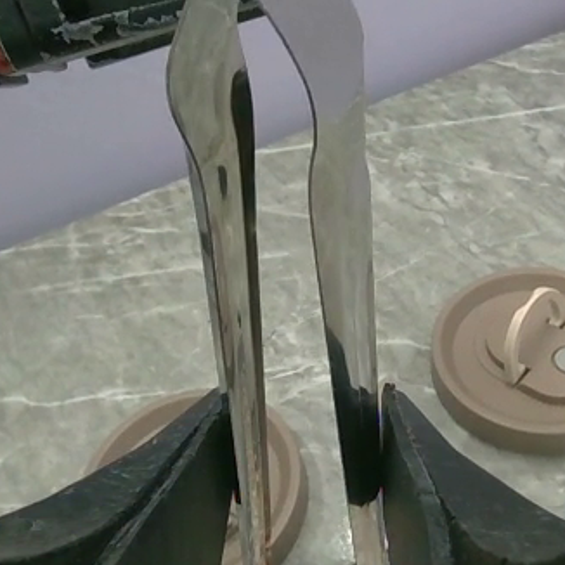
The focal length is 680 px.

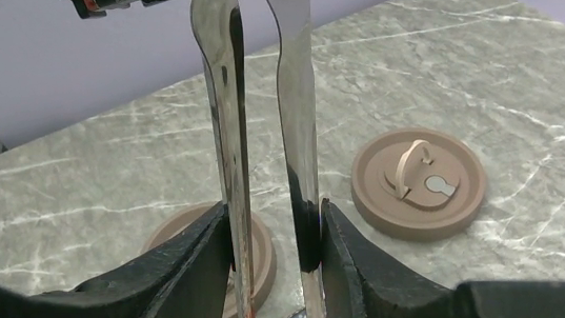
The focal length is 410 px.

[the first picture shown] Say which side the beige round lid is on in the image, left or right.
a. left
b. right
b. right
